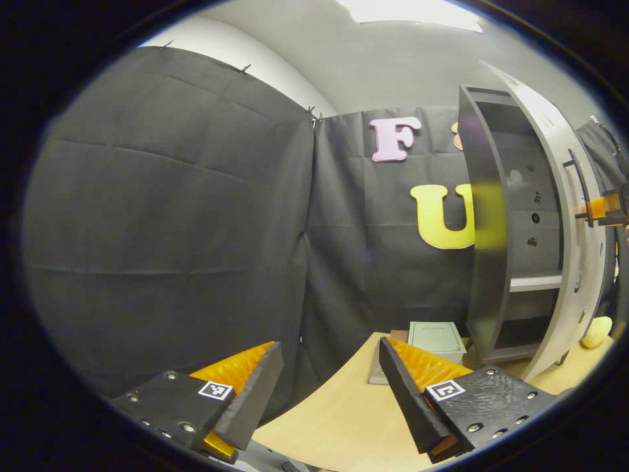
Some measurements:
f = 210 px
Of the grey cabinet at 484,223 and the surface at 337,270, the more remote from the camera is the surface at 337,270.
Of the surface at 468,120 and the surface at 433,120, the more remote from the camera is the surface at 433,120.
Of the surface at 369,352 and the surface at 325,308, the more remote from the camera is the surface at 325,308.
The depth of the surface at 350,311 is 38.2 in.
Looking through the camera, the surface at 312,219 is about 41.9 in away.
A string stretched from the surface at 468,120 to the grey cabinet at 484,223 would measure 15.5 in.
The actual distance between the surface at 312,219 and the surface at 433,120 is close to 37.7 in.
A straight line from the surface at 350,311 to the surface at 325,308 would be 5.0 in long.
